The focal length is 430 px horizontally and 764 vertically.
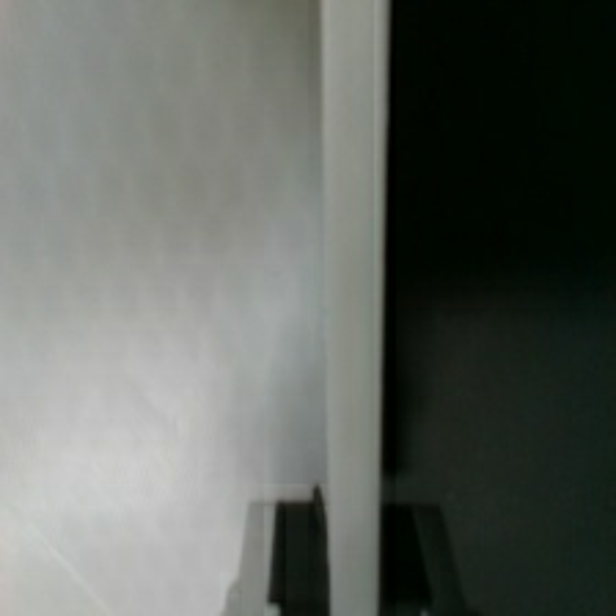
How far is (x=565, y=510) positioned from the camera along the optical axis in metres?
0.14

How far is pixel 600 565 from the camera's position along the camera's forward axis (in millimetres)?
149

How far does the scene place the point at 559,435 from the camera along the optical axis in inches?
5.49

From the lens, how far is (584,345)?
5.22 inches

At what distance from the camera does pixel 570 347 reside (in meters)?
0.13

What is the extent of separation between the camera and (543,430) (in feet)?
0.46
